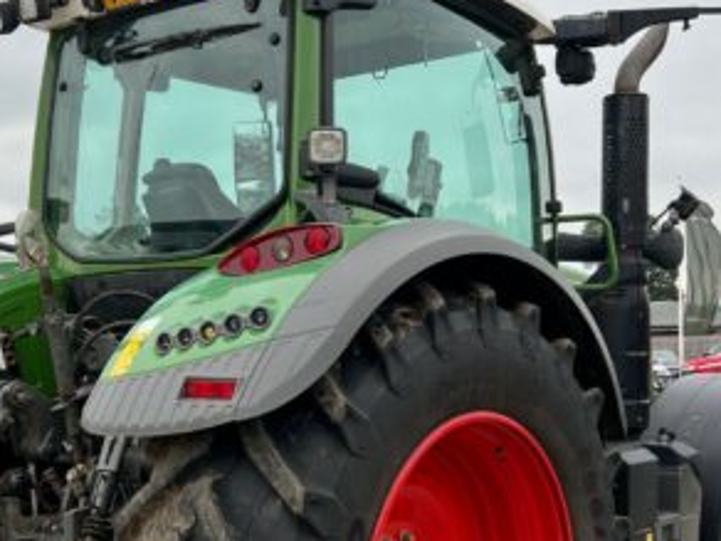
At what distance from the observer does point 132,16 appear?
3.45 m

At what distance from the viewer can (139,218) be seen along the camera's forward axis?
338cm

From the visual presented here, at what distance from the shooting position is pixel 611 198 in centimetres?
403

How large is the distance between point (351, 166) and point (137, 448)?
35.4 inches

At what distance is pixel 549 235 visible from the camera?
12.8ft

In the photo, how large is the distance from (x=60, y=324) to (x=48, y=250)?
0.41m

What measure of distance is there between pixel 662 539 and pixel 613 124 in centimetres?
132

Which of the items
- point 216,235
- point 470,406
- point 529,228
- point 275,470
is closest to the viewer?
point 275,470

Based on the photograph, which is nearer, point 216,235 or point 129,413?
point 129,413

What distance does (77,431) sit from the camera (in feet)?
9.67

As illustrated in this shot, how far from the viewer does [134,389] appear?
2.33 metres

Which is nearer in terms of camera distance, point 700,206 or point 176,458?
point 176,458

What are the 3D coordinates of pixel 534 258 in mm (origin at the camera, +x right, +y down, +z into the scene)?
(407, -27, 2887)

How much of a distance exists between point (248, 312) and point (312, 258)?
8.7 inches

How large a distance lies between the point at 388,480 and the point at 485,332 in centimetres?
46

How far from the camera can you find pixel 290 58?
303 centimetres

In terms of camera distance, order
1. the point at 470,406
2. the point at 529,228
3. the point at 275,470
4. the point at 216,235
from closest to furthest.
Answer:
the point at 275,470 < the point at 470,406 < the point at 216,235 < the point at 529,228

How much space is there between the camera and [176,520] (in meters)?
2.21

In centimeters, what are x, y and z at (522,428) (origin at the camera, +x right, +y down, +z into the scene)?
(37, 36, 277)

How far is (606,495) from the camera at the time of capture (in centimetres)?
297

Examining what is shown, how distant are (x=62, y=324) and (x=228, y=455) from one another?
36.6 inches

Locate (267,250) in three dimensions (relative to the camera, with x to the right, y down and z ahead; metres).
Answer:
(-0.20, -0.04, 2.58)
